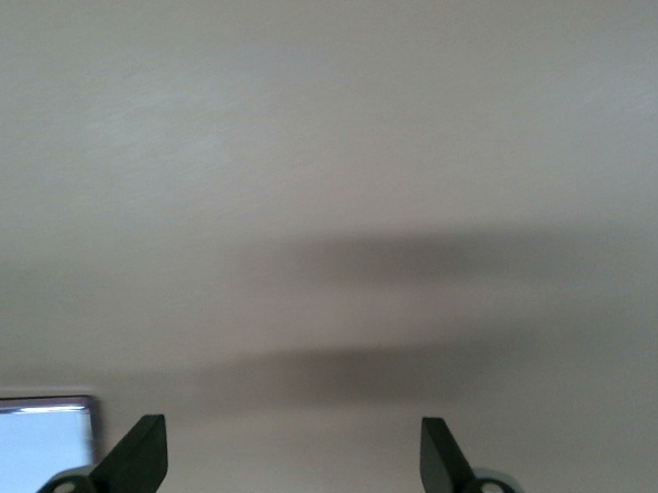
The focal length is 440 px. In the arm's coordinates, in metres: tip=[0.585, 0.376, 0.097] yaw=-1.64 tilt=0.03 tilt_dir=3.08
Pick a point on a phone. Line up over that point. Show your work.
Phone: at (21, 439)
Going straight down, the gripper lands at: (307, 343)
Offset right in the image ≈ -0.173 m
Offset up in the image ≈ -0.055 m
Image right, in the arm's axes = (cos(yaw), sin(yaw)) = (cos(-1.64), sin(-1.64)) = (-0.069, -0.998)
Image up, in the arm's axes = (-sin(yaw), cos(yaw)) = (0.998, -0.069)
Move = offset right × image right + offset up × image up = -0.173 × (-0.069, -0.998) + (-0.055) × (0.998, -0.069) = (-0.043, 0.176) m
New position = tip + move = (0.585, 0.376) + (-0.043, 0.176) = (0.542, 0.552) m
Distance to move = √((-0.043)² + 0.176²) = 0.181 m
Lined up already (within 0.02 m)? 0.181 ≥ 0.02, so no
